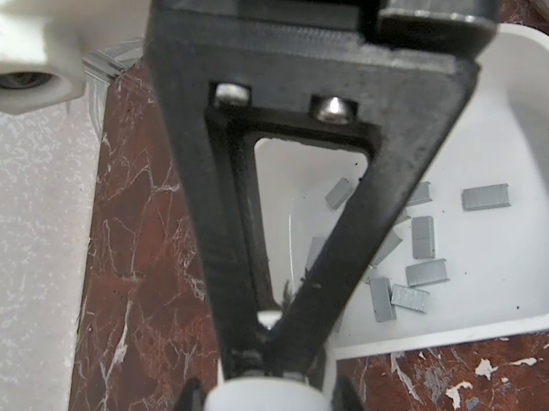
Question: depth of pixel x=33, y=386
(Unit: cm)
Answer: I'd estimate 57.0 cm.

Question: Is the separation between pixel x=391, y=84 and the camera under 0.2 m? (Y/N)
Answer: Y

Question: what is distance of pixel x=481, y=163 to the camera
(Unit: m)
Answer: It's 0.297 m away.

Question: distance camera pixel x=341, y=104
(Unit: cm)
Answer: Close to 8.6 cm.

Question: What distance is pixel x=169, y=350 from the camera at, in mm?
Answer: About 461 mm.

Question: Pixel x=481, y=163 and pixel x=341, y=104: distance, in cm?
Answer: Estimated: 24.7 cm.

